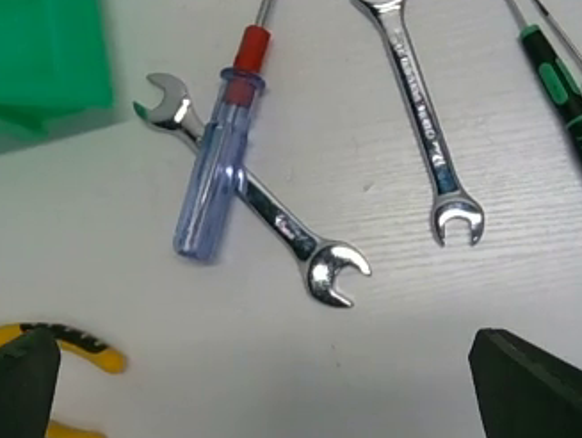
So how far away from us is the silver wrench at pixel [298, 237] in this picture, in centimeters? 34.4
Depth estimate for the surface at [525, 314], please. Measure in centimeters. 32.5
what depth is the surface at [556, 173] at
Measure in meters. 0.327
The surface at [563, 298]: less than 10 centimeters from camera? No.
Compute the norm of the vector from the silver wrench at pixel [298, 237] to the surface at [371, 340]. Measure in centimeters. 6.1
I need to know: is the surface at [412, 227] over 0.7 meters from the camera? No.
